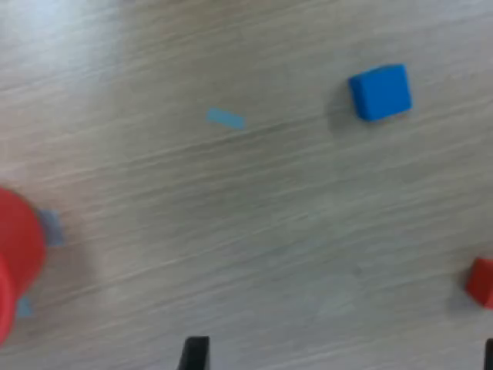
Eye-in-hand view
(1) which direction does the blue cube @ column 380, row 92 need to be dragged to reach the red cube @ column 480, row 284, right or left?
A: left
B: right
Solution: B
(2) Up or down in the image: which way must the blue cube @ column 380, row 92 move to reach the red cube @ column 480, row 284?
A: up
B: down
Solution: B
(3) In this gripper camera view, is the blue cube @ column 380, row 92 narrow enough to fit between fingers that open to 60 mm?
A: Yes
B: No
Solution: A
